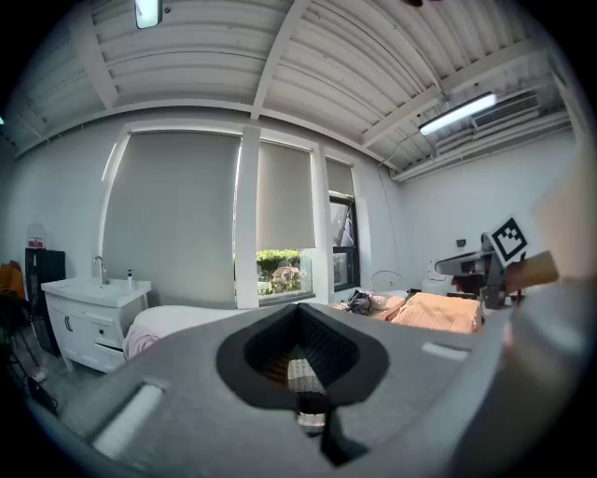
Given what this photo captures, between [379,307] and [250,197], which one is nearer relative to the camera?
[379,307]

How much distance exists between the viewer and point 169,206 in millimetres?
1120

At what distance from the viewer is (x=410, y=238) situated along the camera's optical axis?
255.9 cm

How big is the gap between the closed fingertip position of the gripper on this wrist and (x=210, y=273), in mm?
1477

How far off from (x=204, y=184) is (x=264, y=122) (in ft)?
3.48

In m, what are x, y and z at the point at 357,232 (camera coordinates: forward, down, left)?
(2.231, -0.039, -0.993)

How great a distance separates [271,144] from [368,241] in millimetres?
1983

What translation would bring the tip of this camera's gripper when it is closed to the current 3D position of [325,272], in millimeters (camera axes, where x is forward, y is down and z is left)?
(1554, 395, -323)

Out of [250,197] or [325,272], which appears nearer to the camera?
[250,197]

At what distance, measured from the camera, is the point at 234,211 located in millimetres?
1415

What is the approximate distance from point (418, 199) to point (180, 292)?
13.692ft

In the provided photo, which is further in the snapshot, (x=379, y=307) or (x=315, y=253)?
(x=315, y=253)

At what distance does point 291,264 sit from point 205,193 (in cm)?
134.5

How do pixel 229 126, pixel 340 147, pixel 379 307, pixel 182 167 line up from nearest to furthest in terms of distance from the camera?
pixel 379 307 → pixel 182 167 → pixel 229 126 → pixel 340 147

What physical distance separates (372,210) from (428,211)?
4.725ft

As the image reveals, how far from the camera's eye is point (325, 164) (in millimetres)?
1806

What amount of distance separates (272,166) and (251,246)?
1.05 meters

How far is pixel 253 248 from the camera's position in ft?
4.31

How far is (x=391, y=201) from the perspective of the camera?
2469mm

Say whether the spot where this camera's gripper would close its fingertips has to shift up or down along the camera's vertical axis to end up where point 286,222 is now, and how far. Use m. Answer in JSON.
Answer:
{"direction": "up", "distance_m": 0.205}

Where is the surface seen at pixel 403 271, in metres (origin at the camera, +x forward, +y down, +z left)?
(2.421, 0.730, -2.139)

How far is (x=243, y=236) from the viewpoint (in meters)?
1.29

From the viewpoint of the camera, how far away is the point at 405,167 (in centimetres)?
260.7

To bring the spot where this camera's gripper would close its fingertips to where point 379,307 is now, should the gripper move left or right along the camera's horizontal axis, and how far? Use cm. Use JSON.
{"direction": "right", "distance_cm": 70.5}

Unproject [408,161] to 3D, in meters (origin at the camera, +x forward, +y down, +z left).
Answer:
(2.437, -1.647, -2.443)

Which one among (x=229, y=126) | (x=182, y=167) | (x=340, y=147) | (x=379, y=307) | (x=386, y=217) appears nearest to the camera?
(x=379, y=307)

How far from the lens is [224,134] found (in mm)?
1419
